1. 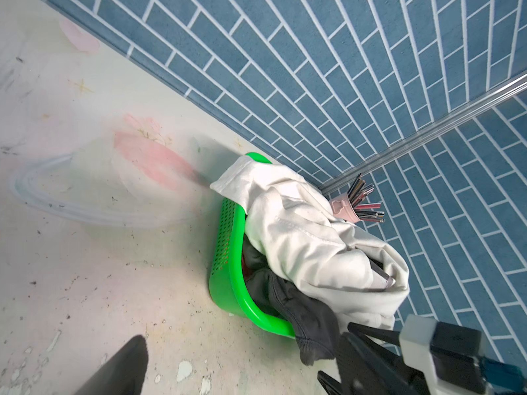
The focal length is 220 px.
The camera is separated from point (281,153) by 73.8 cm.
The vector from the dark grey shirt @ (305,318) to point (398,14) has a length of 54.3 cm.
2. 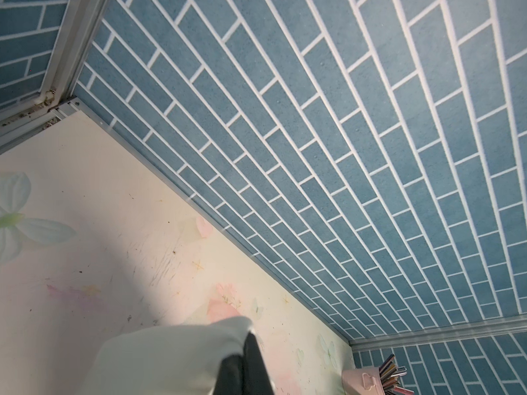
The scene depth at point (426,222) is 53.5 cm.
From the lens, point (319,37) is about 34.9 cm away.
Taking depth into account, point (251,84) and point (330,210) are 30.8 cm apart.
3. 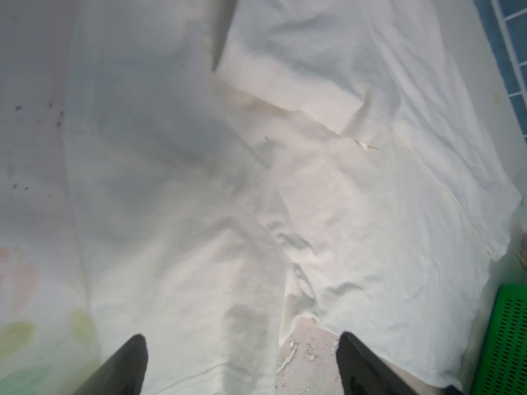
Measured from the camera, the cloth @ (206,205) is 16.2 cm away.
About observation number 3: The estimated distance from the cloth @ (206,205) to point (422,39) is 32.5 cm.
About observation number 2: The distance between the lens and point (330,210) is 53.4 cm.
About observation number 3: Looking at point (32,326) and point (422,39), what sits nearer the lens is point (32,326).
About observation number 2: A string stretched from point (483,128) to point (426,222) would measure 20.0 cm.
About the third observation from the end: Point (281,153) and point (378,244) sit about 44.4 cm from each other.
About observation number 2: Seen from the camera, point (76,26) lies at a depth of 32.8 cm.
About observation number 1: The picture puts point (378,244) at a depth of 36.2 cm.
